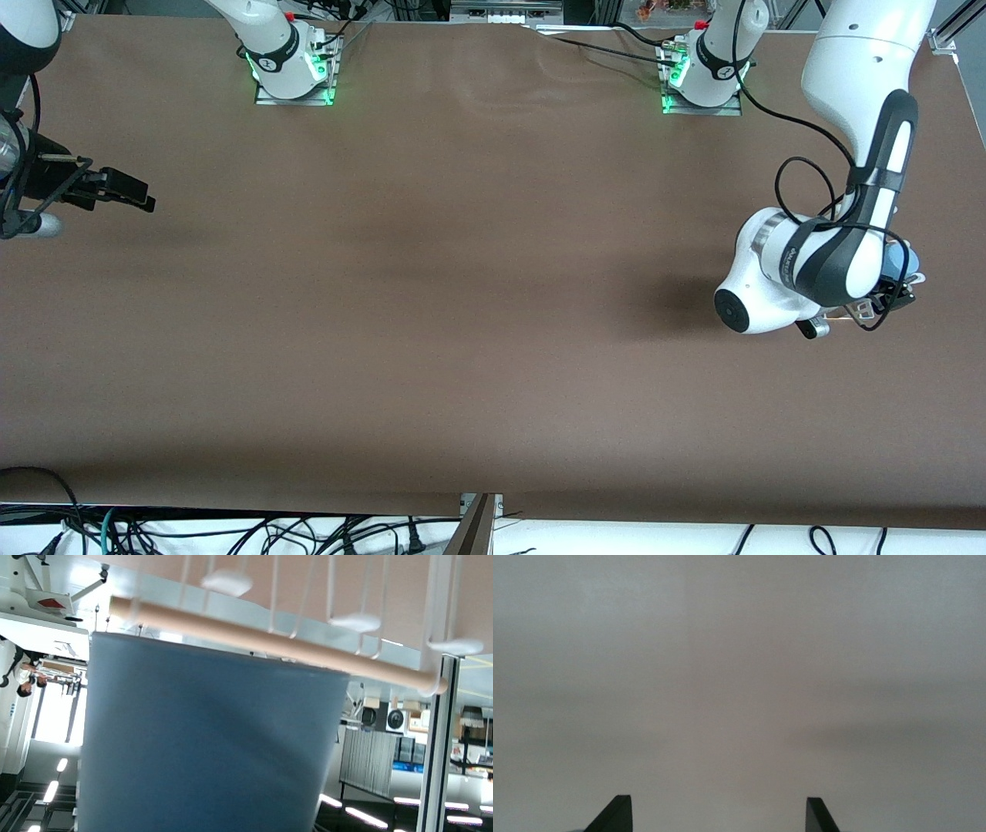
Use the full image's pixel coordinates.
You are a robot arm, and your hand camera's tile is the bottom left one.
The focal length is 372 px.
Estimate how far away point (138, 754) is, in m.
0.09
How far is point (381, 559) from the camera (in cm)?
45.1
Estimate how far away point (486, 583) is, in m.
0.48
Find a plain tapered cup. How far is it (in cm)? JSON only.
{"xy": [200, 772], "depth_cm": 8.8}
